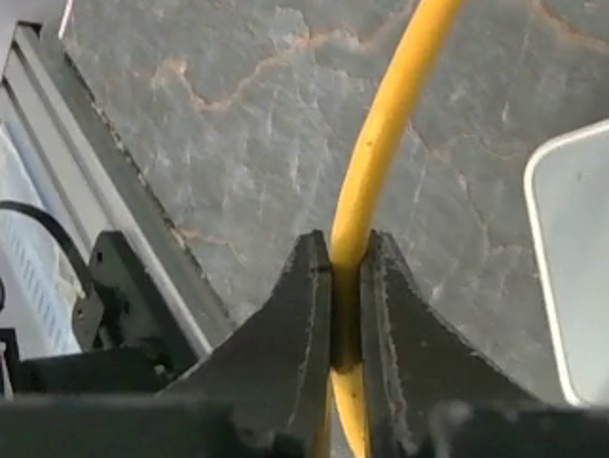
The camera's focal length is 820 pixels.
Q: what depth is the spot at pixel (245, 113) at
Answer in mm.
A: Estimated at 350 mm.
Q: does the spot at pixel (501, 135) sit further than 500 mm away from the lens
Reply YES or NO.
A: NO
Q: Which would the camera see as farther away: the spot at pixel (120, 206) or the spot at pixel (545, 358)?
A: The farther one is the spot at pixel (120, 206).
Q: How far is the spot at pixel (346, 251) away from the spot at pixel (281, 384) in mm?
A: 47 mm or so.
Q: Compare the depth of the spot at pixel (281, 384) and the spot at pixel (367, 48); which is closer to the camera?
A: The closer one is the spot at pixel (281, 384).
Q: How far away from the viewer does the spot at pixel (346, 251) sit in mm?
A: Roughly 126 mm.
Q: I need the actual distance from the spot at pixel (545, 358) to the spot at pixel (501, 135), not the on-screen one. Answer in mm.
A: About 66 mm apart.
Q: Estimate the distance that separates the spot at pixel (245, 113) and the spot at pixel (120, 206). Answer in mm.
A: Close to 119 mm.
